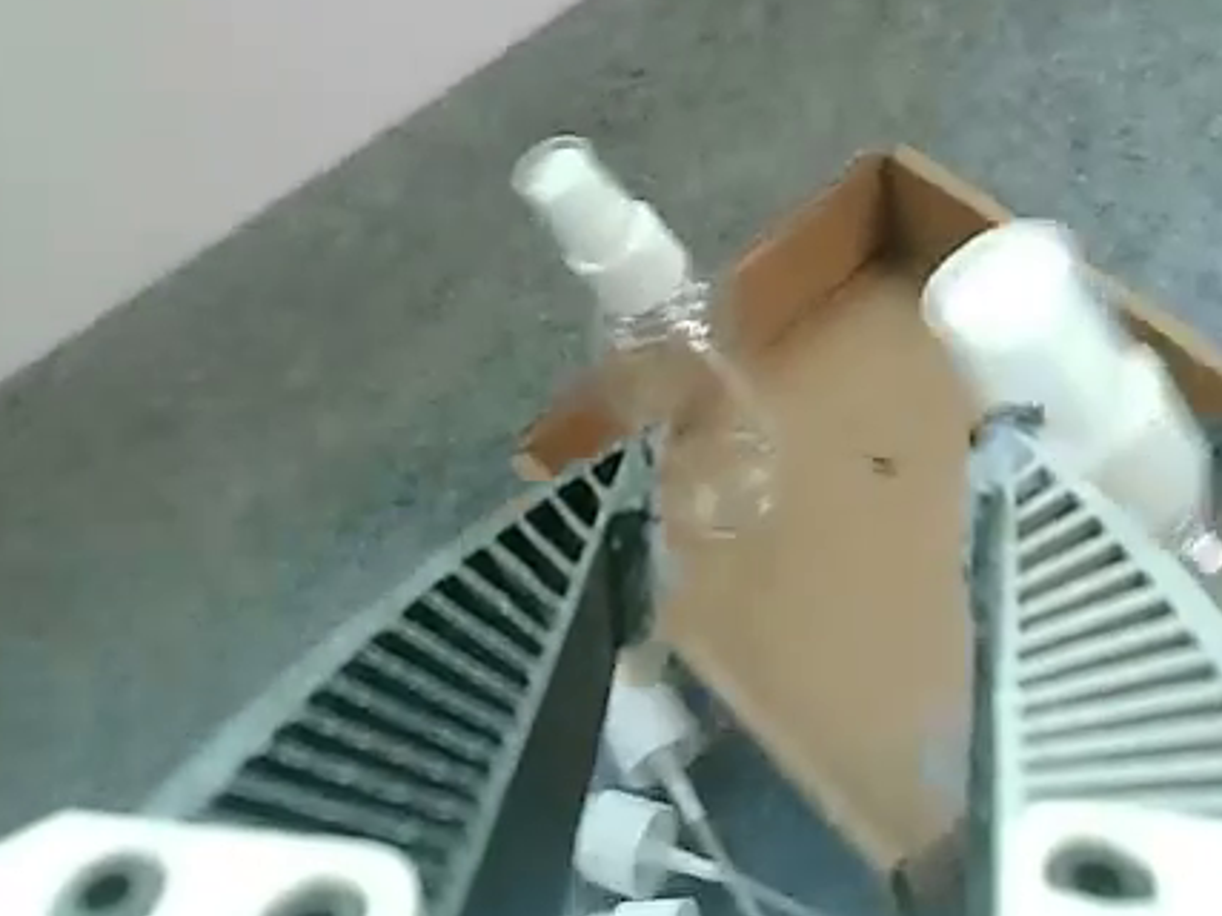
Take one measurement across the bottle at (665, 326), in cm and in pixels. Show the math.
Physical size: about 2.7 cm
Opposite edges: (610, 351), (712, 305)
Size in pixels = sqrt((712 - 610)^2 + (351 - 305)^2) = 112 px
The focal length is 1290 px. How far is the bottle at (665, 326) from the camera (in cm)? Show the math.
Distance = focal length * physical size / size in pixels = 1290 * 2.7 / 112 = 31.1 cm
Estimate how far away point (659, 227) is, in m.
0.293
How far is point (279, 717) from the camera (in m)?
0.091
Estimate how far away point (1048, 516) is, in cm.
11.1
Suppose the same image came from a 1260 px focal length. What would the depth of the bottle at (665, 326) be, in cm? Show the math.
Distance = focal length * physical size / size in pixels = 1260 * 2.7 / 112 = 30.4 cm
